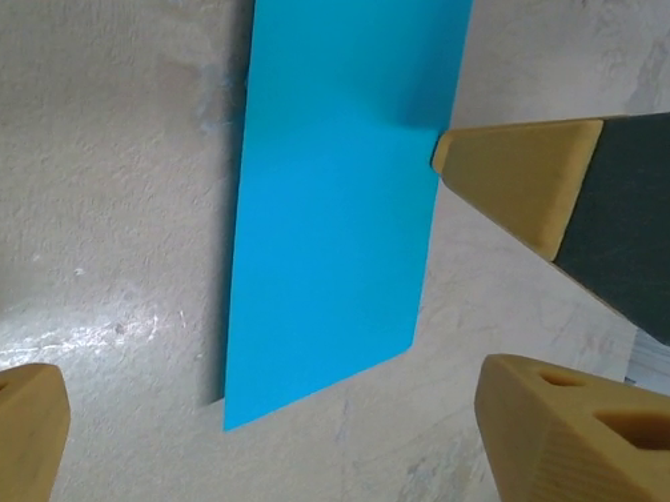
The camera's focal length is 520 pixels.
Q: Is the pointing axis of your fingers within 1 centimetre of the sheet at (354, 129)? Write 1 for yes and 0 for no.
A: 0
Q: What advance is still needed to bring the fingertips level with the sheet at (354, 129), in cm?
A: 9.0
